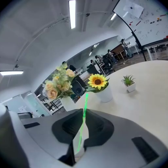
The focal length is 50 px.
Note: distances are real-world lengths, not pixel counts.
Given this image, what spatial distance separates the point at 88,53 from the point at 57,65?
11.666 ft

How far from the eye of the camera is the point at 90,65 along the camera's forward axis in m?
2.567

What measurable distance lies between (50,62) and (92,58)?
3.865 meters

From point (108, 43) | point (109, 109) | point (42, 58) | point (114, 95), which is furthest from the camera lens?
point (108, 43)

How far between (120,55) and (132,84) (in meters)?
5.449

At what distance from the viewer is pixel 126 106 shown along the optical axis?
0.554ft

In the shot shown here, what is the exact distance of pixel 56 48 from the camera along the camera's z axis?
2.303 metres

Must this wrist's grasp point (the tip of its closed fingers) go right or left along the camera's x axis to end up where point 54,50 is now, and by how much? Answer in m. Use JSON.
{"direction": "left", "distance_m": 1.708}

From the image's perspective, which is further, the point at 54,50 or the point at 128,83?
the point at 54,50

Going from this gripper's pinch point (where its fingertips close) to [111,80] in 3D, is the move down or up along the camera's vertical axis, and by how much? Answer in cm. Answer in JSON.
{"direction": "up", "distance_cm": 8.6}

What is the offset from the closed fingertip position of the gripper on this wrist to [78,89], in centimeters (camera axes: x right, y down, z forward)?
(-14.0, 8.9, 119.0)

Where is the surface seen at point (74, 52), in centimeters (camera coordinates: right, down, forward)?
(-54.9, -176.5, 247.9)

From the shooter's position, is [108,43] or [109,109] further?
[108,43]

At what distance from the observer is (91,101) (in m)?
0.387

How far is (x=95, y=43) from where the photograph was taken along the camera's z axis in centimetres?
253.1

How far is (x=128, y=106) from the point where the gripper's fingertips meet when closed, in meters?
0.211

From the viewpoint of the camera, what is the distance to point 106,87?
232 mm

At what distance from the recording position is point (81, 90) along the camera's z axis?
1.304m

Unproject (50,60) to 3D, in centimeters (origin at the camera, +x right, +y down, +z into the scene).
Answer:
(-191.4, -133.1, 237.6)

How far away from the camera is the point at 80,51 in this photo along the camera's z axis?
249.9 centimetres

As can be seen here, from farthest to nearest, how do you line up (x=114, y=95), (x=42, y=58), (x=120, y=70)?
(x=42, y=58) > (x=120, y=70) > (x=114, y=95)

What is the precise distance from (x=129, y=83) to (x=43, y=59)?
11.887ft

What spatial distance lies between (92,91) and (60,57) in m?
2.977

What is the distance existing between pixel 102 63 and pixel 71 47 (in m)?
2.134

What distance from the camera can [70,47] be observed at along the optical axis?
2.404 meters

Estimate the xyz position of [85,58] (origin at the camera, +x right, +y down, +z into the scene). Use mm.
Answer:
(136, -2609, 4689)
